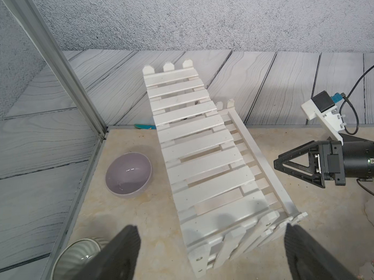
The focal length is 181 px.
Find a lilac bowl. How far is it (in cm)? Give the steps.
Position in the image: (128, 175)
Edges: (118, 157), (137, 190)
Span in the image = sqrt((137 - 118)**2 + (190 - 157)**2) = 38 px
True span ~ 9.9 cm
Distance from the camera = focal length * true span / span in the image = 181 * 9.9 / 38 = 47.2 cm
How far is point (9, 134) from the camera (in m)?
0.35
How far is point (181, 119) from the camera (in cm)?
28.2
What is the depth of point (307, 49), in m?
0.47
